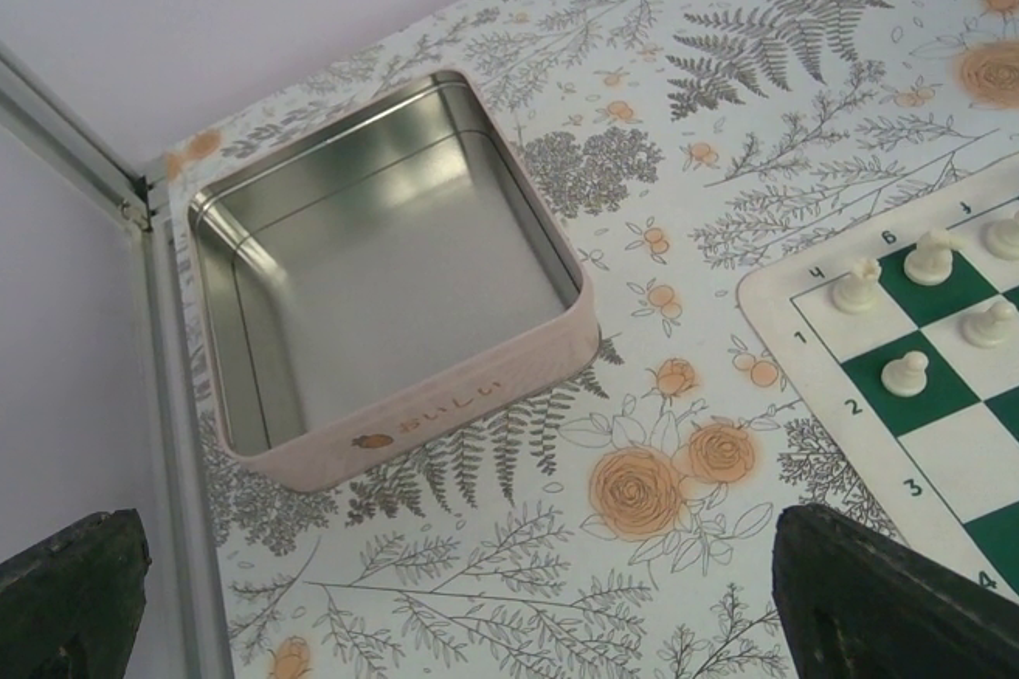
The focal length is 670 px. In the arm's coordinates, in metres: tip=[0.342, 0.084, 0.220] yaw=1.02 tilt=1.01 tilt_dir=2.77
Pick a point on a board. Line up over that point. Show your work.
Board: pixel (973, 454)
Where the gripper would land: (608, 655)
Offset right in the image: about 0.151 m
Offset up in the image: about 0.066 m
Image right, in the arm's axes = (cos(yaw), sin(yaw)) = (cos(1.02), sin(1.02)) = (0.523, 0.852)
Image up, in the arm's axes = (-sin(yaw), cos(yaw)) = (-0.852, 0.523)
Move = offset right * image right + offset up * image up = 0.151 * (0.523, 0.852) + 0.066 * (-0.852, 0.523) = (0.023, 0.163) m
New position = tip + move = (0.342, 0.084) + (0.023, 0.163) = (0.365, 0.247) m
Length of the move = sqrt(0.023^2 + 0.163^2) = 0.165 m
Lined up before moving (within 0.02 m)? 0.165 >= 0.02, so no
